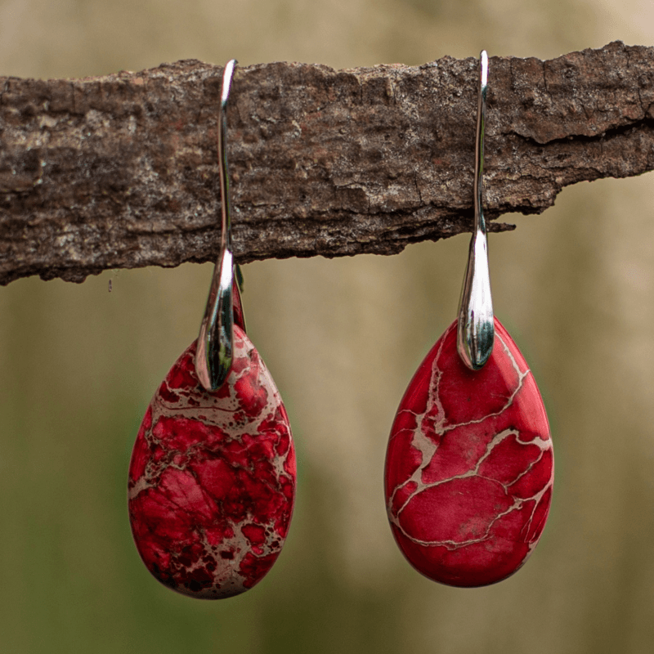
Do you know how wide the teardrop earring @ <214, 448> is? No need to be exact.
=> Somewhere near 16 millimeters.
what is distance of the teardrop earring @ <214, 448> to the camera
No need to be exact.
=> 110 millimeters from the camera.
How much length does the silver ear wire @ <222, 277> have? No need to be exact.
=> Best guess, 34 millimeters.
How far into the scene is the silver ear wire @ <222, 277>, counting from the camera? No need to be exact.
=> The depth is 106 millimeters.
The teardrop earring @ <214, 448> length? No need to be exact.
=> My estimate is 56 millimeters.
